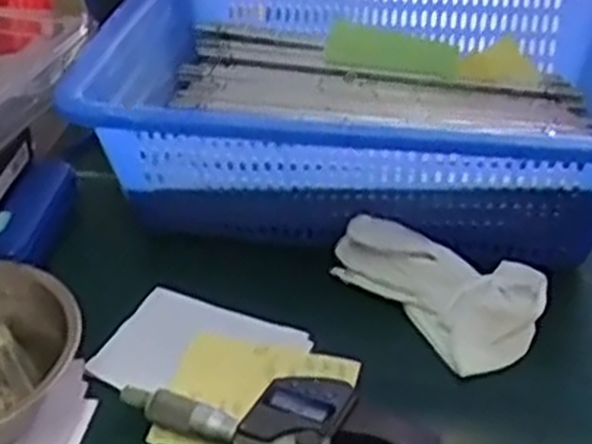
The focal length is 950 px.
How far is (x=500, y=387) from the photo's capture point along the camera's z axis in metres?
0.49

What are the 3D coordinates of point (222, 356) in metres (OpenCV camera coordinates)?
(-0.040, 0.073, 0.512)

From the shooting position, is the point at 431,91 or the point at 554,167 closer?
the point at 554,167

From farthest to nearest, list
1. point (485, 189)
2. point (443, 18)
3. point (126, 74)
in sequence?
point (443, 18), point (126, 74), point (485, 189)

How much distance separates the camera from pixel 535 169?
49.9 centimetres

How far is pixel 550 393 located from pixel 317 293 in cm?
14.4

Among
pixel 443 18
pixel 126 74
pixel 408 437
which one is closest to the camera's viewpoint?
pixel 408 437

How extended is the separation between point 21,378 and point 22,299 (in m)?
0.04

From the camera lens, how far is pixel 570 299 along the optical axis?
53.3cm

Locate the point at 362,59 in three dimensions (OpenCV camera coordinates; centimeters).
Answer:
(4.7, -11.4, 66.5)

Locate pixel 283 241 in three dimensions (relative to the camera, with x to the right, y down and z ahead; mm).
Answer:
(-8, 12, 579)

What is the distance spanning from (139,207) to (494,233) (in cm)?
21.8

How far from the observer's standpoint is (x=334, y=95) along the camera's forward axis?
0.65 meters

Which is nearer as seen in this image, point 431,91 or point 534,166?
point 534,166

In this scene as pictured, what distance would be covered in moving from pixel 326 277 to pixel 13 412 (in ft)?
0.63

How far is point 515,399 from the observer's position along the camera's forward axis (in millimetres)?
491

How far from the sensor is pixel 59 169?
2.010ft

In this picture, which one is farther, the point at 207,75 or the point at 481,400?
the point at 207,75

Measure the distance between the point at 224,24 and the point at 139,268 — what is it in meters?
0.22

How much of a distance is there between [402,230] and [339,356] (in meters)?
0.09

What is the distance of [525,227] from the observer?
54.4 centimetres

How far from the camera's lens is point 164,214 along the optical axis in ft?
1.93

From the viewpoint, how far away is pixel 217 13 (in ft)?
2.33
